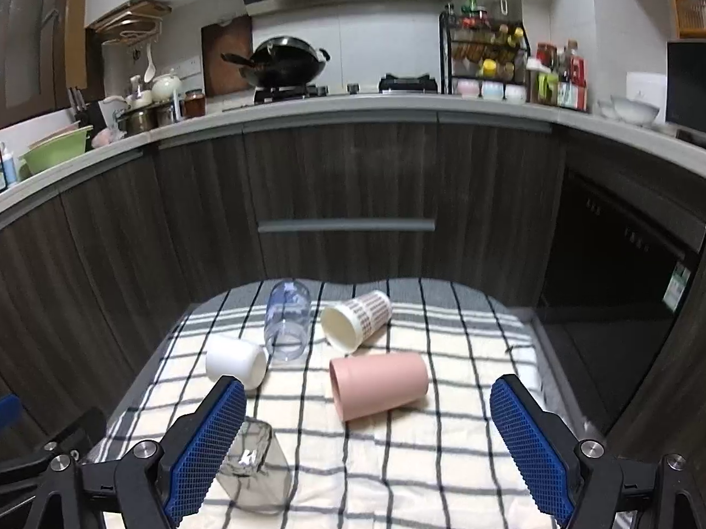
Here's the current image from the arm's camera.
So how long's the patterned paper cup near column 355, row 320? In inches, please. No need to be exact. ~4 in
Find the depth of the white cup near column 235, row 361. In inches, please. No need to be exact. ~15 in
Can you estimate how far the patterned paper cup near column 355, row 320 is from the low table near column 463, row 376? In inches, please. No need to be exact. ~7 in
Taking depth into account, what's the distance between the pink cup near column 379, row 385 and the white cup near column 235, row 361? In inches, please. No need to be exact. ~7 in
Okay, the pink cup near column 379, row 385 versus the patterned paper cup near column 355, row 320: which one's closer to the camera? the pink cup
